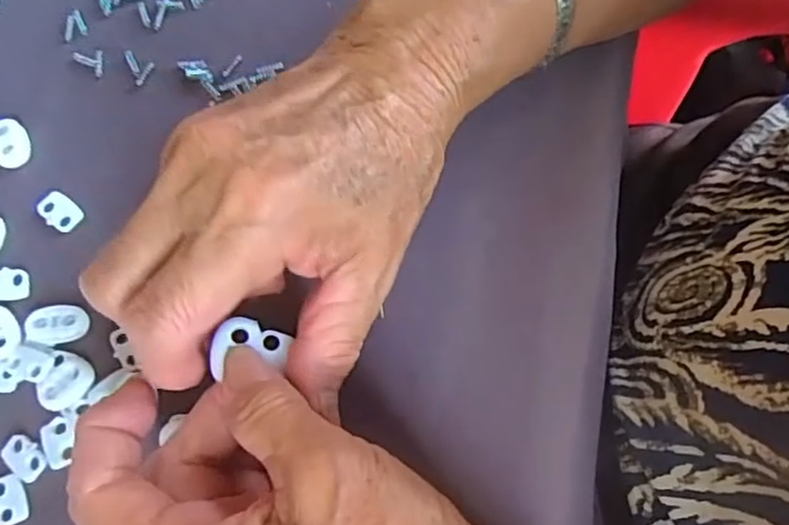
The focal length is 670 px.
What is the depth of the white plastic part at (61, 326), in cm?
26.3
